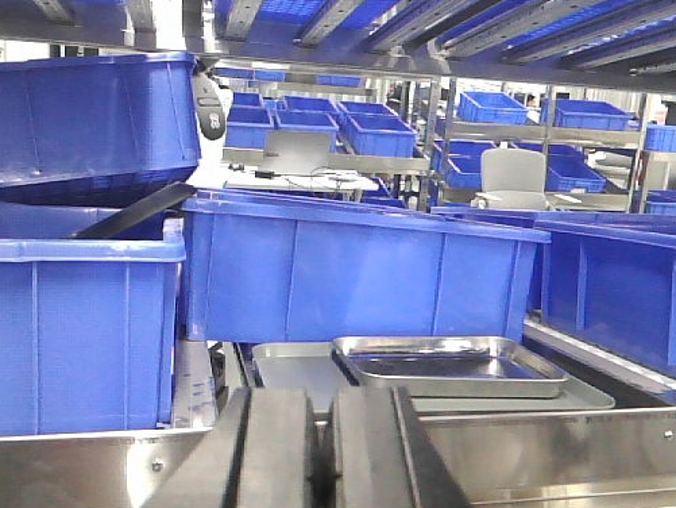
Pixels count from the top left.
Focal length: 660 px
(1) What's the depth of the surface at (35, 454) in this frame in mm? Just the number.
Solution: 500
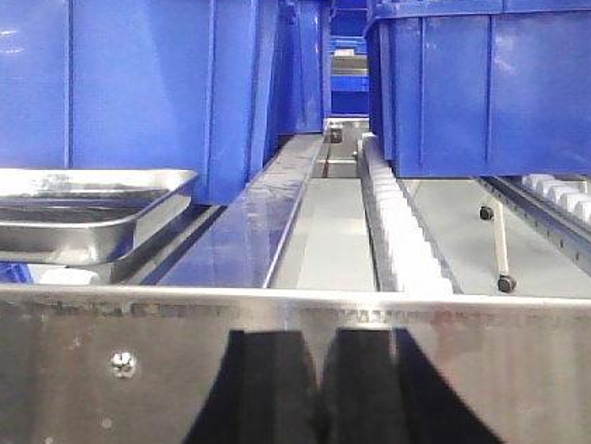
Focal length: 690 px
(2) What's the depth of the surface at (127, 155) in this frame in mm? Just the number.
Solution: 504
